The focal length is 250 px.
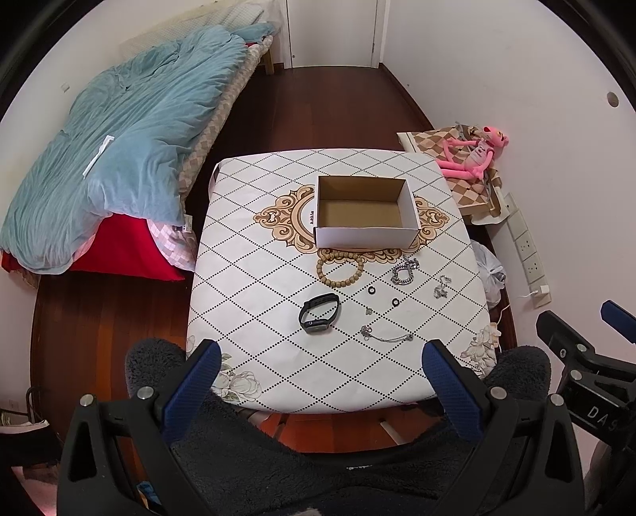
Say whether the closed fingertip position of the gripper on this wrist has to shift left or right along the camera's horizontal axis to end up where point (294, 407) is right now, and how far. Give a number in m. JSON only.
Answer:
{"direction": "left", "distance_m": 0.041}

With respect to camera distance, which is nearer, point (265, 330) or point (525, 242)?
point (265, 330)

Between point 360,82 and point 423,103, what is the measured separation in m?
0.72

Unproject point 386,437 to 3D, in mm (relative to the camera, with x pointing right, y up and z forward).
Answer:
(230, -581, 677)

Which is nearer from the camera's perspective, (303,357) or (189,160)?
(303,357)

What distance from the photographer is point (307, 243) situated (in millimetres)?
465

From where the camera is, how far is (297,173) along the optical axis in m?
0.54

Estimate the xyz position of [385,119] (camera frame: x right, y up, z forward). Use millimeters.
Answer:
(447, 1029, 1393)

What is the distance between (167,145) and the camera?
455 mm

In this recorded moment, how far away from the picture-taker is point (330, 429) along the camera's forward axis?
2.279 ft

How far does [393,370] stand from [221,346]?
0.29 meters

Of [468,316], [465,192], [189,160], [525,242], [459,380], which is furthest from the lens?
[465,192]

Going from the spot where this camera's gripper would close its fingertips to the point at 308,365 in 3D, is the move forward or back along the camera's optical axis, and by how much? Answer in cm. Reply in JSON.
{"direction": "forward", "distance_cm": 24.4}

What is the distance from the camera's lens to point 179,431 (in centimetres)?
6.4

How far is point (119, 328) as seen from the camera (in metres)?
0.83

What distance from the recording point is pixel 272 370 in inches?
14.59

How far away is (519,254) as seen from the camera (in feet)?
2.31

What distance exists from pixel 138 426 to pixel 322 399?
34.9 cm

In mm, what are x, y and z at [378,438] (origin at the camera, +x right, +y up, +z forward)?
(200, -578, 678)

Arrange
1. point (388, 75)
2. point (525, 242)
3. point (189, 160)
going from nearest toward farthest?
point (189, 160), point (525, 242), point (388, 75)

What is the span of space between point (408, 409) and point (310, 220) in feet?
2.34

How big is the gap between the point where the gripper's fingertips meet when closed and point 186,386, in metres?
0.08

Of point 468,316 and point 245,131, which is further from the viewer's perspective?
point 245,131

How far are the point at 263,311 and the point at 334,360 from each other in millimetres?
147

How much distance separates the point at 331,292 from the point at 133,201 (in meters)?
0.48

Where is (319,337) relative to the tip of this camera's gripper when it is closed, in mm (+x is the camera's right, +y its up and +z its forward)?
(0, -78, 262)

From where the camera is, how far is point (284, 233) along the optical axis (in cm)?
47.5
